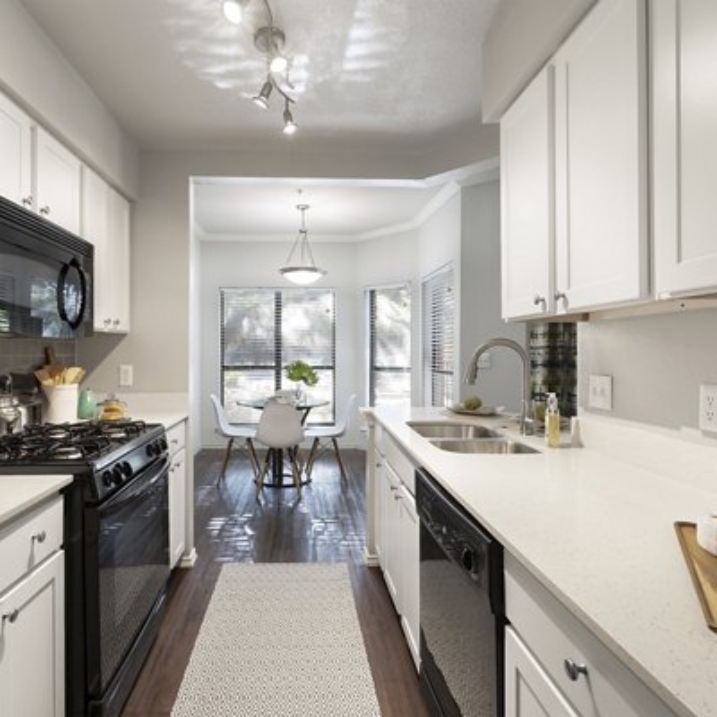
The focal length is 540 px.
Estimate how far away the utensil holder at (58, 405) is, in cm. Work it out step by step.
Edge pixels: (60, 383), (60, 424)
Real size: about 20.0 cm
Apparent size = 424 - 383 = 41 px
Distance from the camera = focal length * real size / apparent size = 540 * 20.0 / 41 = 263.4 cm
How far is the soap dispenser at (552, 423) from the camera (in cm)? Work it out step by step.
Edge pixels: (552, 392), (552, 447)
Real size: about 20.3 cm
Apparent size = 447 - 392 = 55 px
Distance from the camera = focal length * real size / apparent size = 540 * 20.3 / 55 = 199.3 cm
